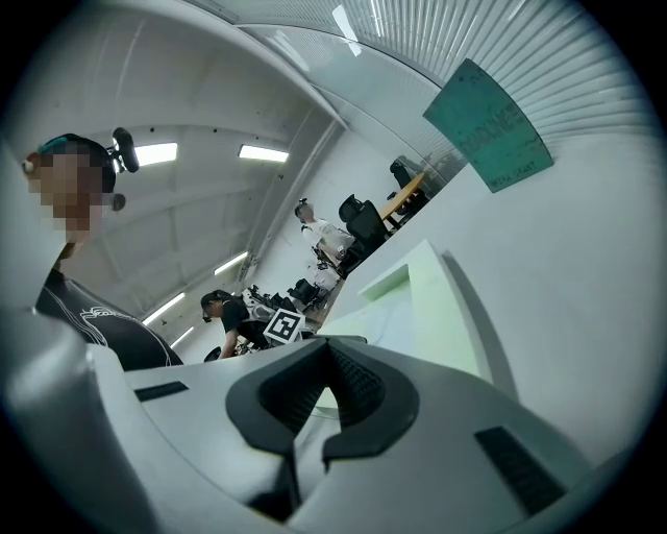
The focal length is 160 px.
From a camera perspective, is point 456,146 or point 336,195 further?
point 336,195

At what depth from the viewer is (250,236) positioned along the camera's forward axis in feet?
14.233

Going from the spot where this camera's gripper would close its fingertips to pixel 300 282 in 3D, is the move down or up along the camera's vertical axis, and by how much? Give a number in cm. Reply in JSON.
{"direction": "down", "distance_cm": 52.0}

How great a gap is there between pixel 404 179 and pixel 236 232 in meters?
4.771

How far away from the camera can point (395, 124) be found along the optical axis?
0.979 metres

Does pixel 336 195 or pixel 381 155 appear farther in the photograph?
pixel 336 195

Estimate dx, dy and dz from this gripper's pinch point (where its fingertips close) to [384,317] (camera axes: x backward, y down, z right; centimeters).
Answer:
(-24.9, 7.5, 13.0)

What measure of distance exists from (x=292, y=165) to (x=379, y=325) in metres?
4.120

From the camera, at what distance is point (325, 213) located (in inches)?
162.84

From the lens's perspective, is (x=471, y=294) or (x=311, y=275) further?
(x=311, y=275)

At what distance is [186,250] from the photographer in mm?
3017

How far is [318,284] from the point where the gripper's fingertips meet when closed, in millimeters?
4942

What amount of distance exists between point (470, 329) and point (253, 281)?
700.9cm

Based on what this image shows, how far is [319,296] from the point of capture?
5.026 meters

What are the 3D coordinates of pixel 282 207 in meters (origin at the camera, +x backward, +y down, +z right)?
(-3.994, -1.536, -1.335)

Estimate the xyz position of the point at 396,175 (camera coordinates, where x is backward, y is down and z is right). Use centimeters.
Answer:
(-284.5, -180.9, 130.8)

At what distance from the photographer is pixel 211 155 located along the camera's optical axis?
2.090 meters

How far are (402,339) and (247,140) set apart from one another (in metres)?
3.937

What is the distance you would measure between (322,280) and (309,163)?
10.886 ft

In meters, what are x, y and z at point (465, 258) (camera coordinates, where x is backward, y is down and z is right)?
(-0.253, -0.012, 0.258)

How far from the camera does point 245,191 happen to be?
361.0cm

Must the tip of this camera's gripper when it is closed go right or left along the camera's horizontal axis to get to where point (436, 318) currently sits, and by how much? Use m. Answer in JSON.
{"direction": "right", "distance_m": 0.126}

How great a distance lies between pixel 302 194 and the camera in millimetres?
4145

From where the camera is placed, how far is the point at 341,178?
3.645 metres

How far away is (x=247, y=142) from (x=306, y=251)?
3.232 meters

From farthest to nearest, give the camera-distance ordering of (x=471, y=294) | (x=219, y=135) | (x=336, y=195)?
(x=336, y=195)
(x=219, y=135)
(x=471, y=294)

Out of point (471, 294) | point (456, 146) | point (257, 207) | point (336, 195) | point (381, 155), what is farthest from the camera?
point (257, 207)
